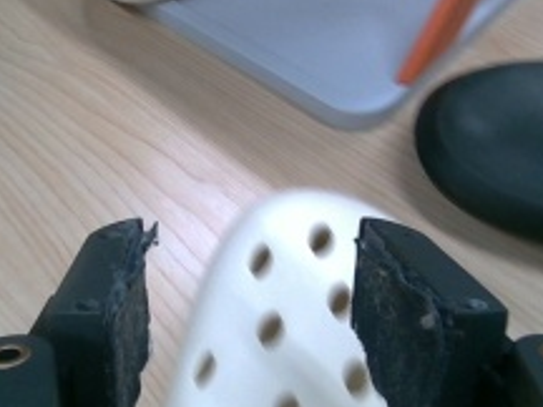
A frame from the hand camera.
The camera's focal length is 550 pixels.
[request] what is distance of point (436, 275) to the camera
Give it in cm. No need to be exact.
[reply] 8 cm
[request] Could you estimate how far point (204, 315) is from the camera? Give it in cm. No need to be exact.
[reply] 16 cm
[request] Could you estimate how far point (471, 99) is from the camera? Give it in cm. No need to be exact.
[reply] 24 cm
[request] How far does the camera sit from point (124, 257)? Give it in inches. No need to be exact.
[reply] 3 in
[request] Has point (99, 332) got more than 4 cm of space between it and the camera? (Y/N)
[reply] Y
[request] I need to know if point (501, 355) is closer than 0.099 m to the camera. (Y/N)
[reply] Y
